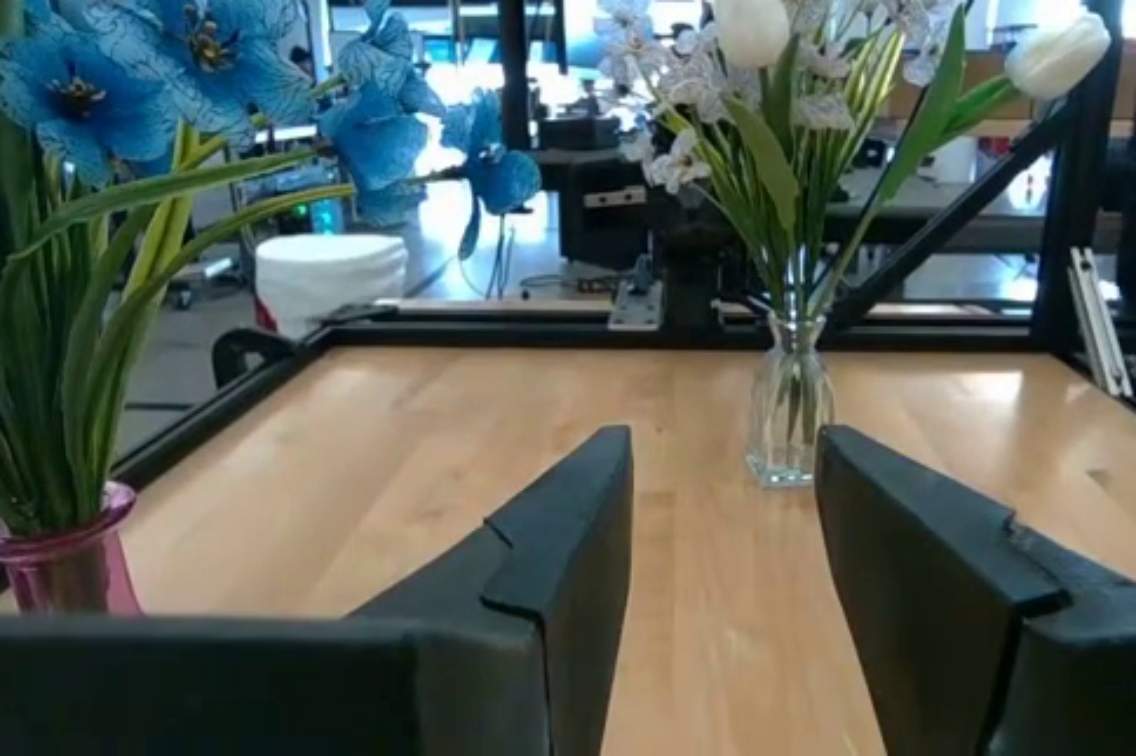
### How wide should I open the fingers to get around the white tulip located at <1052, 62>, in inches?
About 1.2 in, judging by the image.

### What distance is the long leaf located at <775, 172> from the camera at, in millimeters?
I'd estimate 411 mm.

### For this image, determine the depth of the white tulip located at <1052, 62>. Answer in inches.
14.0 in from the camera.

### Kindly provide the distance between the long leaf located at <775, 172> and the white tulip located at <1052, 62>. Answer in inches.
Around 5.5 in.

